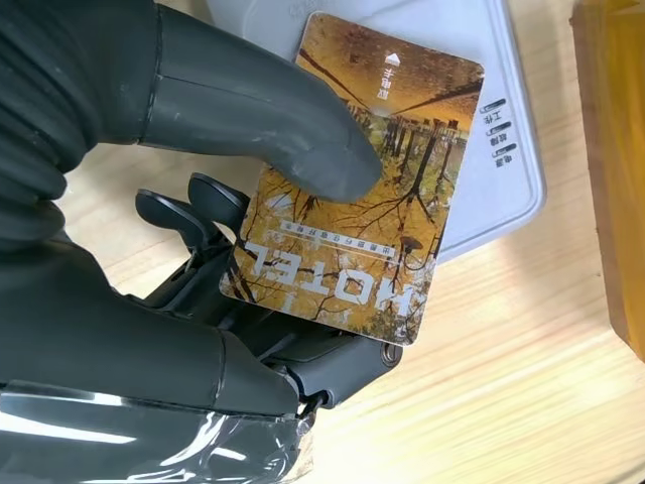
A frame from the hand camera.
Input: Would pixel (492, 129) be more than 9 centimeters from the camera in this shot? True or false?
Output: True.
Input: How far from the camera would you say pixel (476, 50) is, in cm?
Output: 19.4 centimeters.
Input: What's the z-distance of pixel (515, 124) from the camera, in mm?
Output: 204 millimeters.
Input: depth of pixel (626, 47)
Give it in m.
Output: 0.160 meters.
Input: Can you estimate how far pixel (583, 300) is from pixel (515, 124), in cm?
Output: 11.3 centimeters.
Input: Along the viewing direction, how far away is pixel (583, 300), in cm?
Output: 23.8 centimeters.
